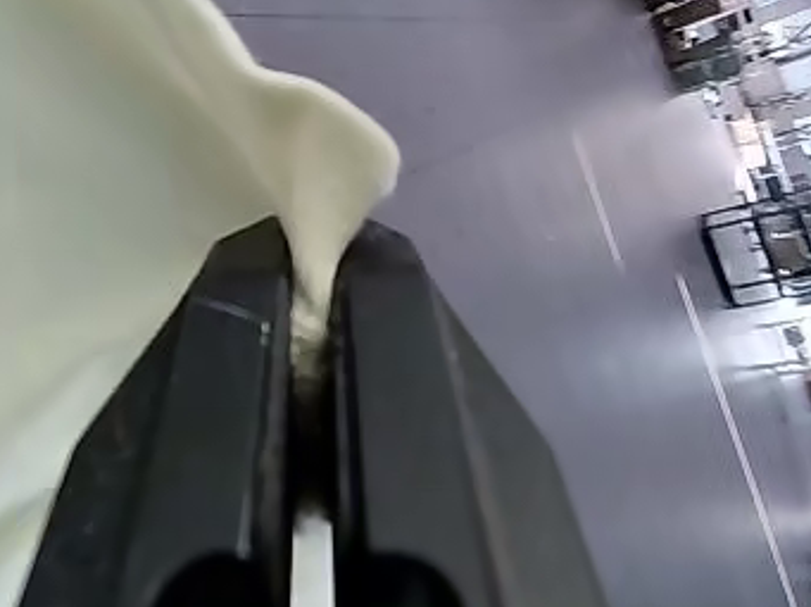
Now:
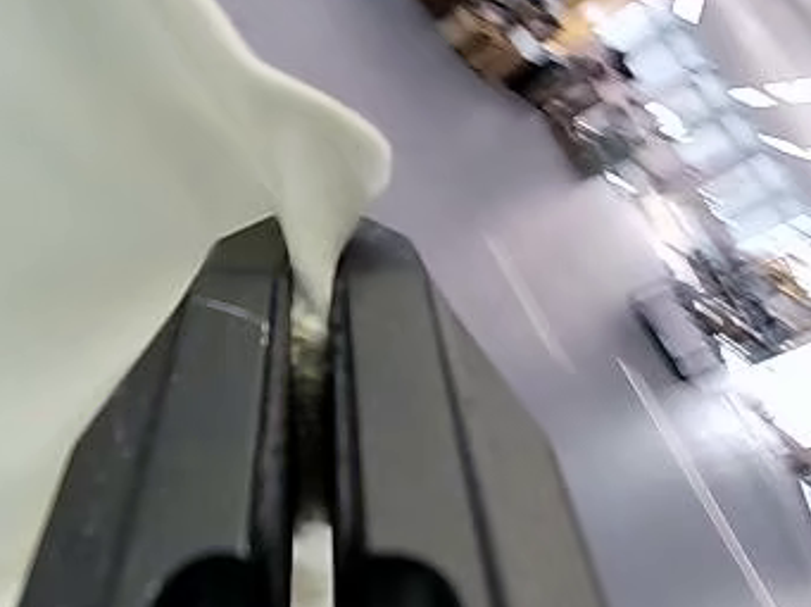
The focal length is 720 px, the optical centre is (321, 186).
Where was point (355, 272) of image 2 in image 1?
on the gripper
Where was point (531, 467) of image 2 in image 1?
on the gripper
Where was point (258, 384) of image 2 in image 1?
on the gripper
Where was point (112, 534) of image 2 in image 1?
on the gripper
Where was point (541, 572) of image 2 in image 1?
on the gripper
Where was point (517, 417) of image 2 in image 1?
on the gripper
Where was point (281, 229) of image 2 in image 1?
on the gripper
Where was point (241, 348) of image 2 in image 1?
on the gripper
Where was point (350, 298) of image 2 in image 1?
on the gripper
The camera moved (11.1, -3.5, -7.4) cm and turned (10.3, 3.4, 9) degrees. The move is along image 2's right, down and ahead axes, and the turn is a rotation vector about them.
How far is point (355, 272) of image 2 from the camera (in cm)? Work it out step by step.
Match in image 1: it moves with the camera, so can't triangulate
Depth by eye ≈ 7.4 cm
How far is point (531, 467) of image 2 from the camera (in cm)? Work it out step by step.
Match in image 1: it moves with the camera, so can't triangulate
Depth by eye ≈ 6.0 cm
